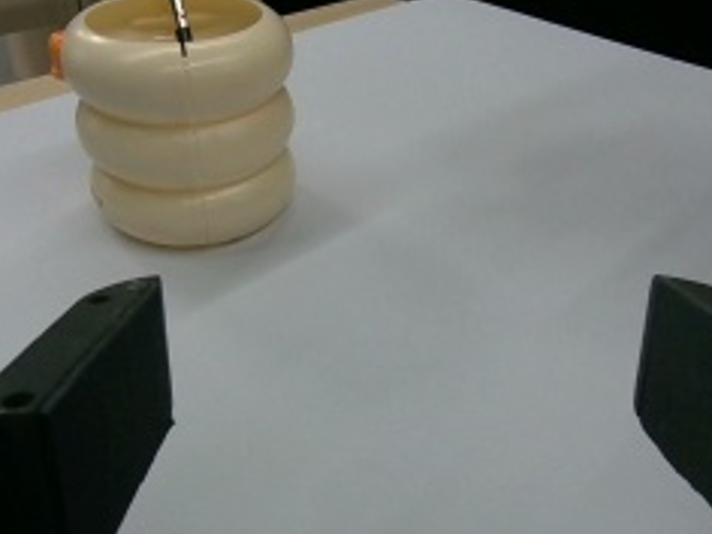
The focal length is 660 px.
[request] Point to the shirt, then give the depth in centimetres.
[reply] No shirt in this image
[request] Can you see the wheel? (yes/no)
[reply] No
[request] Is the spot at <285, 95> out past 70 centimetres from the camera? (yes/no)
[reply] No
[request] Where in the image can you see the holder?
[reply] <185, 134>
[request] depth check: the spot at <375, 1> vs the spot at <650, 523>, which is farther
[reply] The spot at <375, 1>
